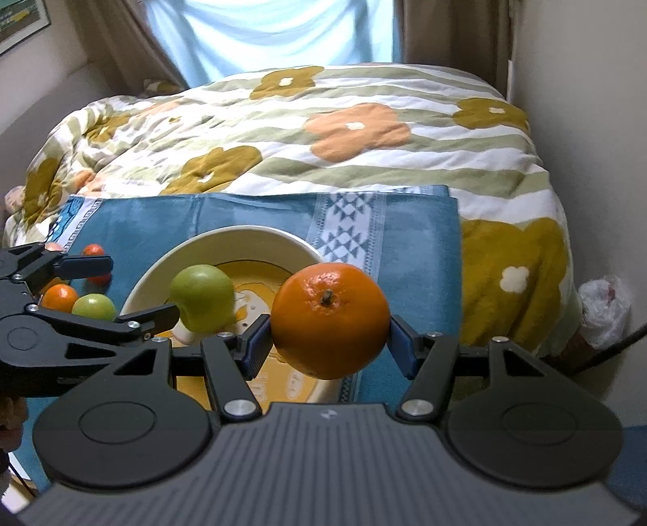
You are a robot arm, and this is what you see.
Q1. how wide would u say the large orange at pixel column 328, row 318 is
Give it in mm.
A1. 51 mm, roughly.

Q2. Is it the green fruit at pixel column 203, row 296 or the flowered quilt at pixel column 364, row 126 that's farther from the camera?
A2. The flowered quilt sits farther back.

Q3. What is the distance between the yellow bowl at pixel column 259, row 258 and the green fruit at pixel column 203, row 296, measured point to point (mm)?
A3. They're about 69 mm apart.

